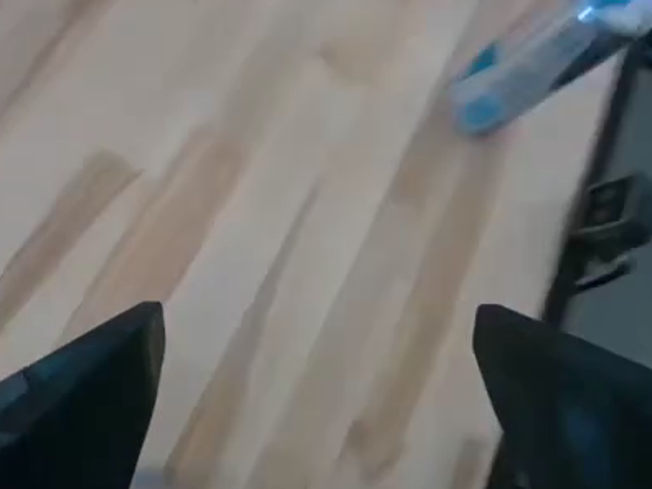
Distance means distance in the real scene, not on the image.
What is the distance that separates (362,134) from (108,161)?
0.174 metres

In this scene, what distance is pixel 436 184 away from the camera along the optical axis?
1.293 feet

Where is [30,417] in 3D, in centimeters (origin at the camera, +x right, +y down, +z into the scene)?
(-3.4, 2.0, 5.9)

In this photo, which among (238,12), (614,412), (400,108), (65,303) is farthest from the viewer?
(400,108)

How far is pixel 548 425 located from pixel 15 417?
0.076 m

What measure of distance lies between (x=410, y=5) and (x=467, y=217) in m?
0.173

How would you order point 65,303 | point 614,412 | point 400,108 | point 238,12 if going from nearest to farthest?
point 614,412, point 65,303, point 238,12, point 400,108

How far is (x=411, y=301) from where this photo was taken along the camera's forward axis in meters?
0.367

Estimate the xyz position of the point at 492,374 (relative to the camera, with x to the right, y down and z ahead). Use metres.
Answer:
(0.030, 0.024, 0.102)

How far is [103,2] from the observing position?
33.4cm

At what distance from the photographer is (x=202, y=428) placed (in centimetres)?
30.4

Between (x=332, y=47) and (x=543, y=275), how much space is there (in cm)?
22.8

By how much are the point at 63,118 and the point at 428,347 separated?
275 mm

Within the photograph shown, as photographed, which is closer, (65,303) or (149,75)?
(65,303)

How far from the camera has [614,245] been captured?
1.265ft

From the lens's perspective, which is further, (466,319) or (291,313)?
(466,319)

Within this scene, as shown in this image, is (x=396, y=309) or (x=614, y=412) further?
(x=396, y=309)

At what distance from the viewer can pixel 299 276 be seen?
0.343 meters

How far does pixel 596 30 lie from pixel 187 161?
24.4 cm

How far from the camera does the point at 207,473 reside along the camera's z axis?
30.0cm

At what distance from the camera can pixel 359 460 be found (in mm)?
333

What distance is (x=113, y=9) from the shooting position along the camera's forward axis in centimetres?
33.6

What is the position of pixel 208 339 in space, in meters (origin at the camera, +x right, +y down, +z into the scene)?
(-0.070, 0.057, 0.315)
